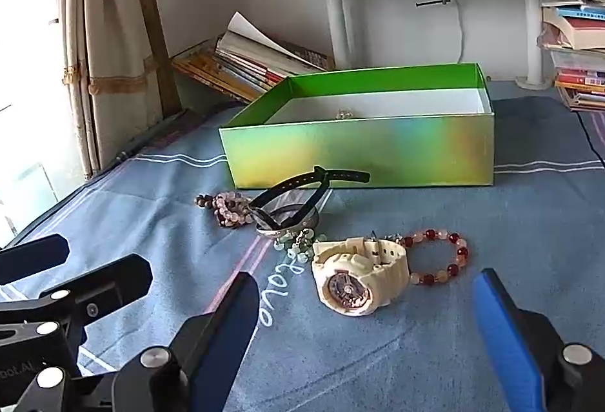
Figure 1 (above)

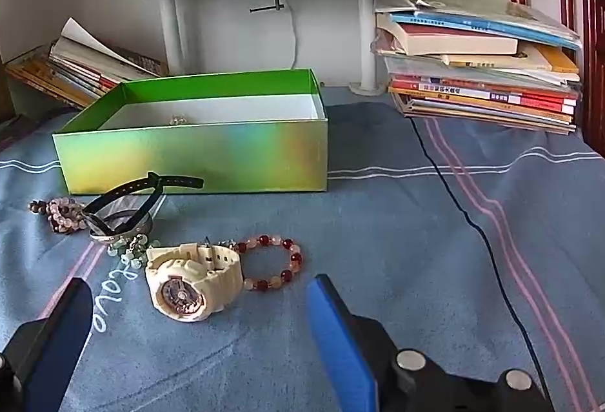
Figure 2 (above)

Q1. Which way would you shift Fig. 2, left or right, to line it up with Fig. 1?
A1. right

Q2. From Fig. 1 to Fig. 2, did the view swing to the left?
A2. no

